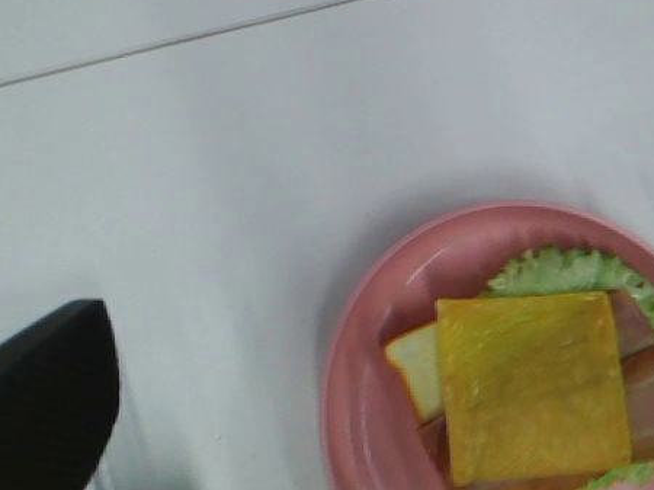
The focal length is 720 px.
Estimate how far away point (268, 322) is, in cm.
36.6
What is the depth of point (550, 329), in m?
0.350
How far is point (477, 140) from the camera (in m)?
0.407
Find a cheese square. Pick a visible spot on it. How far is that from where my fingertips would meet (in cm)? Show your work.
Where the fingertips would meet: pixel (403, 345), depth ≈ 12.1 cm
Cheese square: pixel (534, 399), depth ≈ 33.7 cm
Forward = object depth − fingertip depth = 33.7 − 12.1 = 21.6 cm
Right of the fingertips ≈ 6.1 cm
Down from the fingertips ≈ 8.1 cm
Straight-line distance = √(forward² + right² + down²) = √(21.6² + 6.1² + 8.1²) = 23.9 cm
